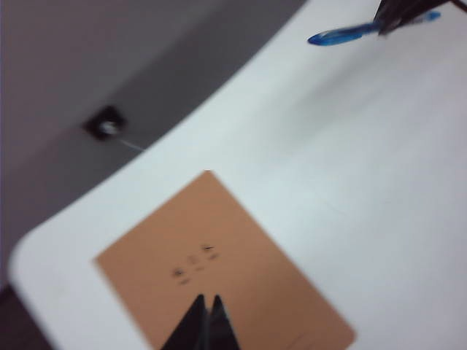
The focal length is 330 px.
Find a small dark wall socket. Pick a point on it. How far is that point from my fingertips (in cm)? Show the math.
Where the fingertips would meet: pixel (207, 308), depth ≈ 9.5 cm
Small dark wall socket: pixel (107, 123), depth ≈ 83.7 cm
Ahead = object depth - fingertip depth = 83.7 - 9.5 = 74.2 cm
Right of the fingertips ≈ -32.3 cm
Down from the fingertips ≈ -17.0 cm
Straight-line distance = √(ahead² + right² + down²) = √(74.2² + (-32.3)² + (-17.0)²) = 82.7 cm
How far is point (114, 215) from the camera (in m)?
0.414
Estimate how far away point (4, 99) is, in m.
0.614
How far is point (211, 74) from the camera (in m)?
1.003
